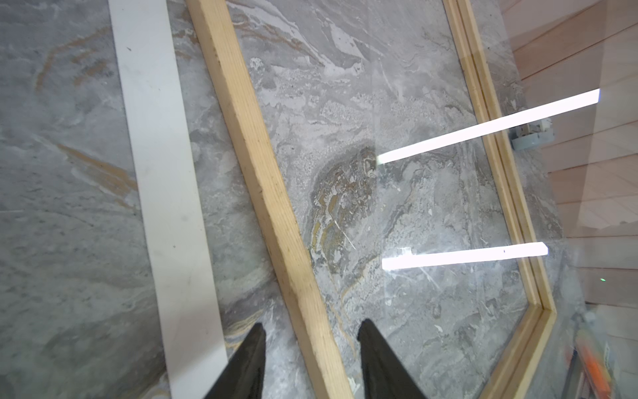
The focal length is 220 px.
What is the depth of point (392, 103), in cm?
20.9
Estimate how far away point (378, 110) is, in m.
0.198
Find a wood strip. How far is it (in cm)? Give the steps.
Location: (297, 287)
Edge pixels: (252, 204), (287, 193)
Size in pixels = sqrt((287 - 252)**2 + (204 - 193)**2) = 37 px
Actual size ~ 2.1 cm
Depth = focal length * actual size / size in pixels = 220 * 2.1 / 37 = 12.5 cm
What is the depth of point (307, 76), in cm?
16.3
